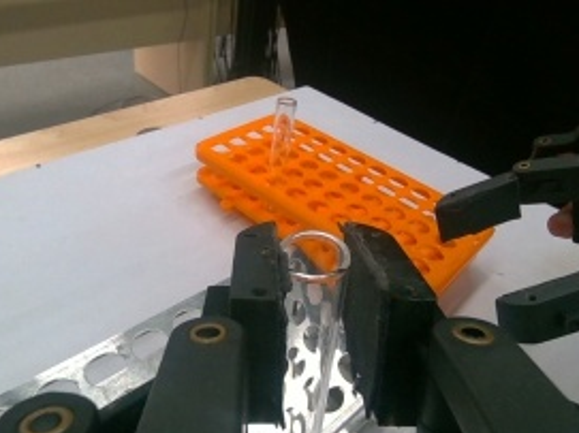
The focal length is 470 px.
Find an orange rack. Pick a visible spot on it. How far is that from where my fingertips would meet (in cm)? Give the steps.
Where the fingertips would meet: pixel (304, 264), depth ~ 11.2 cm
Orange rack: pixel (334, 186), depth ~ 39.1 cm
Ahead = object depth - fingertip depth = 39.1 - 11.2 = 27.9 cm
Right of the fingertips ~ 5.0 cm
Down from the fingertips ~ -6.0 cm
Total distance = sqrt(ahead**2 + right**2 + down**2) = sqrt(27.9**2 + 5.0**2 + (-6.0)**2) = 29.0 cm
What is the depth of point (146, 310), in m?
0.331
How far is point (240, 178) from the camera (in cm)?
39.2
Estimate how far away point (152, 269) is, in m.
0.361
